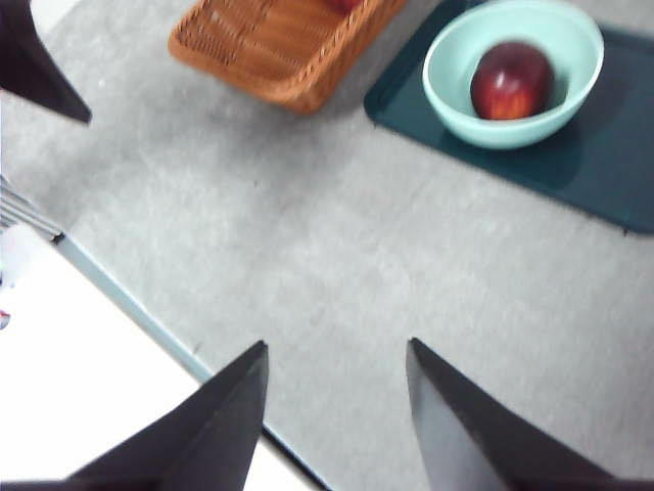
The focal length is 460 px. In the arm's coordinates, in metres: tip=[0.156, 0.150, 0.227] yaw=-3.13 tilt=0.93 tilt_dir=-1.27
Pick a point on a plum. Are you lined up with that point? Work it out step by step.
Plum: pixel (511, 81)
Where the gripper would land, going straight down: (448, 440)
Error right in the picture ≈ 0.078 m
Error up in the picture ≈ 0.225 m
Picture right, in the arm's axes = (cos(yaw), sin(yaw)) = (cos(-3.13), sin(-3.13)) = (-1.000, -0.012)
Picture up, in the arm's axes = (-sin(yaw), cos(yaw)) = (0.012, -1.000)
Move = error right * picture right + error up * picture up = 0.078 * (-1.000, -0.012) + 0.225 * (0.012, -1.000) = (-0.075, -0.226) m
Target = tip + move = (0.156, 0.150) + (-0.075, -0.226) = (0.081, -0.076) m
Distance to move = sqrt((-0.075)^2 + (-0.226)^2) = 0.238 m
Lined up (within 0.02 m)? 0.238 >= 0.02, so no
